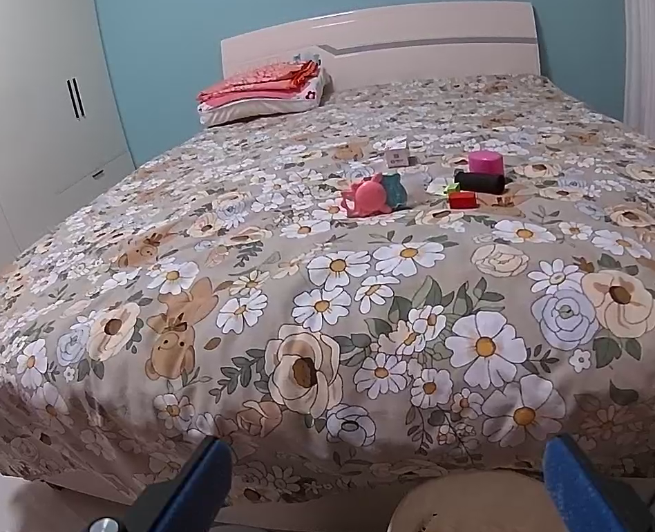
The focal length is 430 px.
Query: The red block at <462, 201> and the pillow at <267, 87>: how much farther off is the second one in mm? No need to be exact. Don't use digits.
Result: One thousand three hundred twenty-four millimetres
Query: Say whether the bed at <392, 305> is located less than 200 millimetres from the camera that shot this.
Result: No
Query: I want to know how far the surface at <403, 88> is from the camera. (Unit: mm) No need to be exact. Don't use digits.
Result: Two thousand thirteen millimetres
Query: Checking: how far is the magenta cylinder at <486, 161> from my camera right now in mm? No need to be exact. Don't use digits.
Result: Six hundred seventy-five millimetres
Query: Please determine whether the pink toy at <367, 197> is closer to the camera than the small white box at <396, 157>.
Result: Yes
Query: How distant is the magenta cylinder at <486, 161> from the bed at <392, 305> in mm? No need to be exact. Don't use digits.
Result: Three hundred eighty-six millimetres
Query: The red block at <462, 201> from the surface at <403, 88>, distance in mm? No need to be exact. Don't use digits.
Result: One thousand six hundred thirteen millimetres
Query: How far away from the viewer does the surface at <264, 165> sit in mm? No need to be exact. Don't use digits.
Result: One thousand one hundred eighteen millimetres
